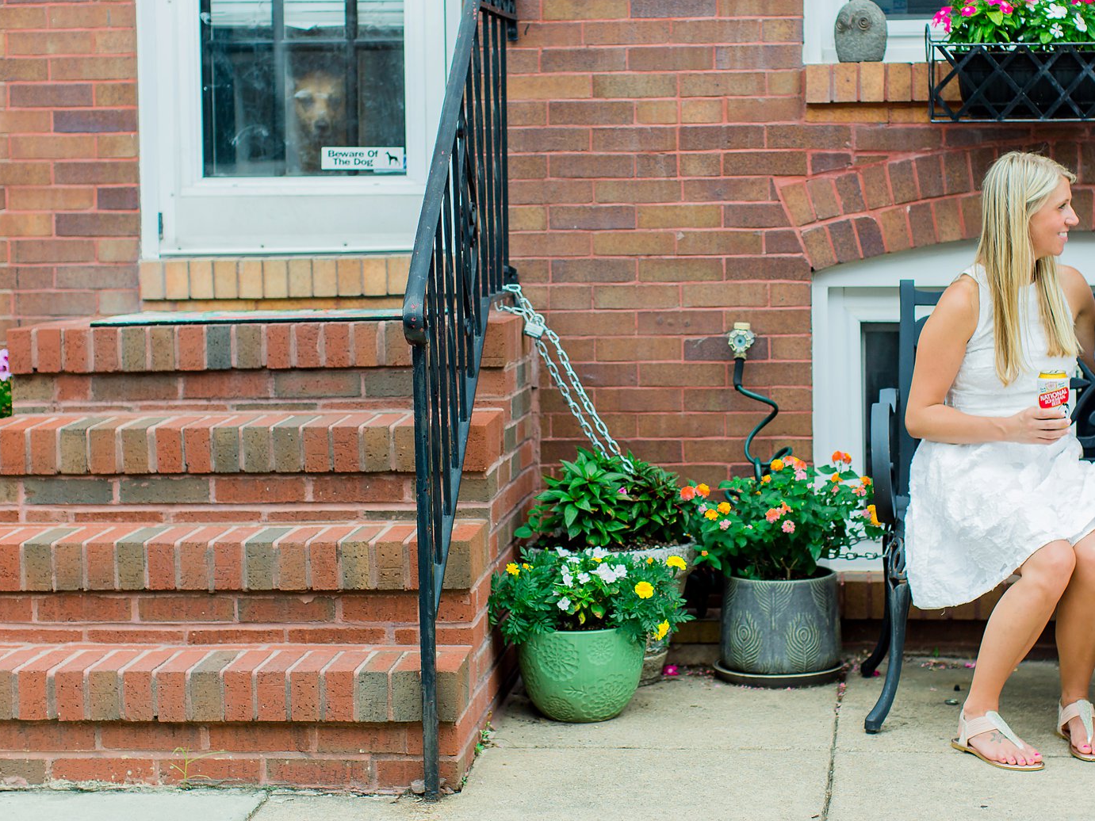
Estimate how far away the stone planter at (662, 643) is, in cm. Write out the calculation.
Endpoints: (648, 548), (657, 680)
Real size ≈ 35.2 cm
Size in the image = √((657 − 648)² + (680 − 548)²) = 132 px
Focal length ≈ 1460 px
Distance = focal length × real size ÷ size in the image = 1460 × 35.2 ÷ 132 = 389.3 cm
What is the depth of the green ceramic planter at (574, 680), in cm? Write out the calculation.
Endpoints: (519, 658), (643, 658)
Real size ≈ 29.9 cm
Size in the image = 643 − 519 = 124 px
Distance = focal length × real size ÷ size in the image = 1460 × 29.9 ÷ 124 = 352.0 cm
